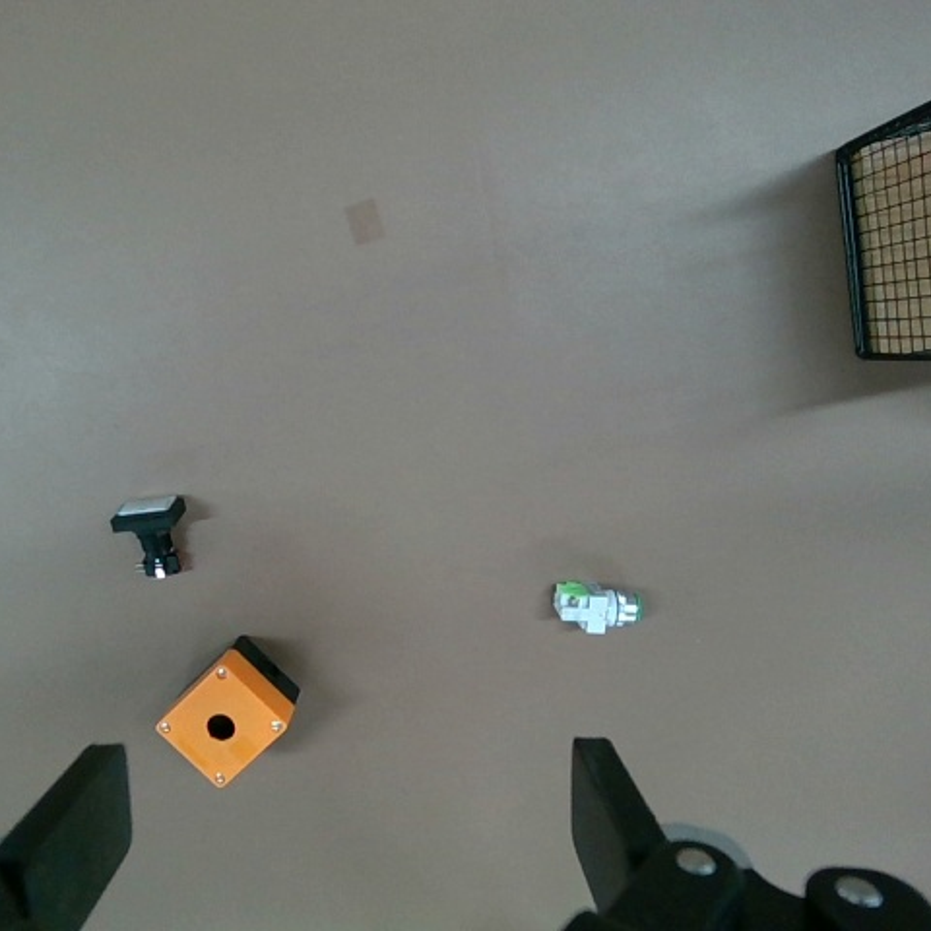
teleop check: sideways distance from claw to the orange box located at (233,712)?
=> The lateral move that lines the hand up with the orange box located at (233,712) is 117 mm to the left.
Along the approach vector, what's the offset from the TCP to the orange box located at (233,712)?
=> Moving straight along its axis, the tool tip reaches the level of the orange box located at (233,712) after 391 mm.
